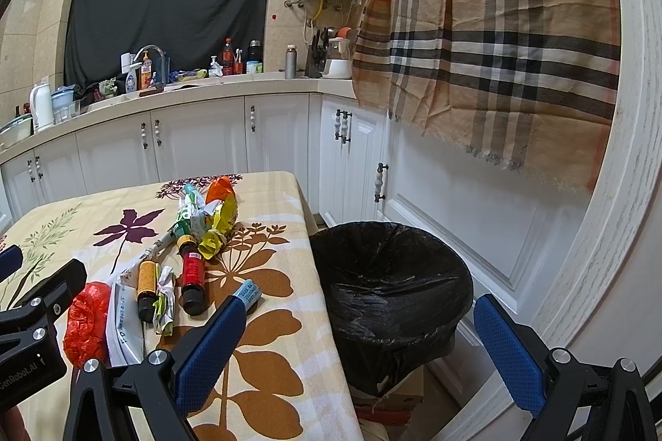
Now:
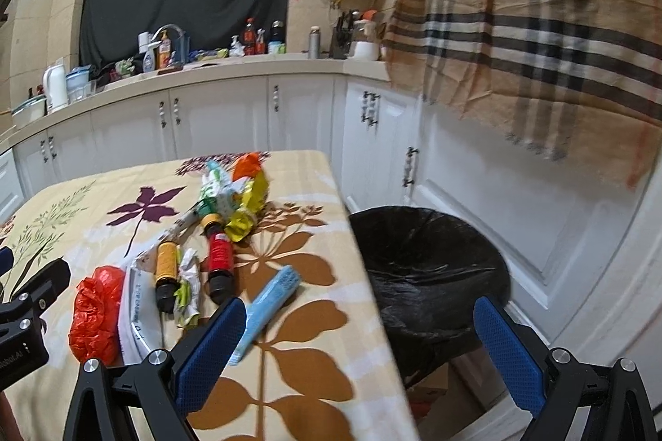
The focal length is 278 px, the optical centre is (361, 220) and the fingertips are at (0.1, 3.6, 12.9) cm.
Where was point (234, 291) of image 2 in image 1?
[205, 303]
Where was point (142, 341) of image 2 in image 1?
[126, 346]
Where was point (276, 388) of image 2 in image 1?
[237, 384]
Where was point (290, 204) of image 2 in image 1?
[257, 224]
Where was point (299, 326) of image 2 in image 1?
[259, 332]
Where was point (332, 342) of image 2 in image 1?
[286, 346]
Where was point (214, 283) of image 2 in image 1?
[187, 296]
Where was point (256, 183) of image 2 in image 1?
[225, 206]
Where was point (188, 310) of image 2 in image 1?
[163, 318]
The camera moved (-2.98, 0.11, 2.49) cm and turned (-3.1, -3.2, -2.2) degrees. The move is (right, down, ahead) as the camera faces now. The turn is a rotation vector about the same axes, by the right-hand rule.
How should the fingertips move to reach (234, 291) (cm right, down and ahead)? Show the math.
Match in image 1: (205, 303)
Lens distortion: too large to triangulate
Estimated depth ≈ 19.1 cm
Right of the camera ≈ -9.7 cm
Down from the camera ≈ 5.5 cm
Offset = (right, down, depth) − fingertips = (-9.7, 5.5, 19.1) − (0.1, 3.6, 12.9) = (-9.8, 1.9, 6.2) cm
Is that point where the fingertips would close? no
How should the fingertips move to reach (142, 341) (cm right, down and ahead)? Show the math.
Match in image 1: (126, 346)
Lens distortion: too large to triangulate
Estimated depth ≈ 12.2 cm
Right of the camera ≈ -14.0 cm
Down from the camera ≈ 7.8 cm
Offset = (right, down, depth) − fingertips = (-14.0, 7.8, 12.2) − (0.1, 3.6, 12.9) = (-14.1, 4.2, -0.7) cm
Is that point where the fingertips would close? no
